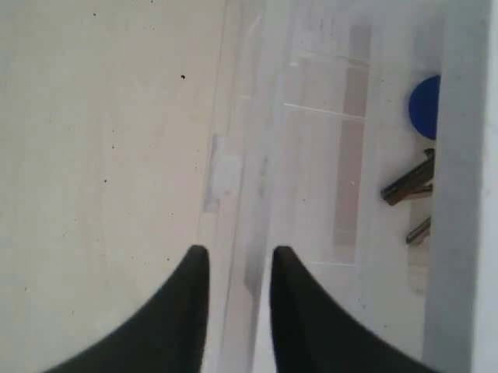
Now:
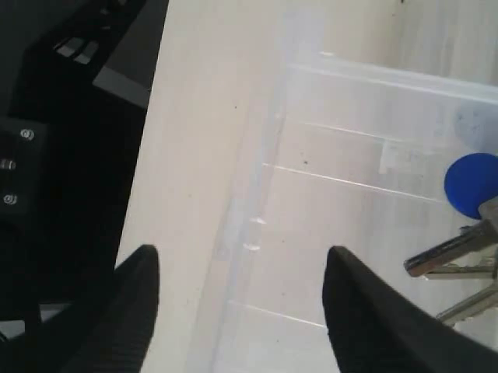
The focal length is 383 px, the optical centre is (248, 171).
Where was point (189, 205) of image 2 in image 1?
[45, 134]
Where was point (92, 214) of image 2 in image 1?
out of view
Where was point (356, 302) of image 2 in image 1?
on the gripper
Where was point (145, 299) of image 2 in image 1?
on the gripper
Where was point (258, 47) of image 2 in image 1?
out of view
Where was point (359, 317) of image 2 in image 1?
on the gripper
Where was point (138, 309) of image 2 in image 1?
on the gripper
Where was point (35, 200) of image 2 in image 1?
out of view
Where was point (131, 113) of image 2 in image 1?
out of view
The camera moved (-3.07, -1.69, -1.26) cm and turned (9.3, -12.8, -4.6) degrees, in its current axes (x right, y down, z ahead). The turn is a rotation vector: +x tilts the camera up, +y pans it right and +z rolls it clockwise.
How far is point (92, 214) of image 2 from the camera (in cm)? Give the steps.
Match in image 1: out of view, so can't triangulate
Estimated depth ≈ 30.9 cm
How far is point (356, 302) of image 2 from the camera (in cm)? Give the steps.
Match in image 1: it moves with the camera, so can't triangulate
Estimated depth ≈ 9.3 cm
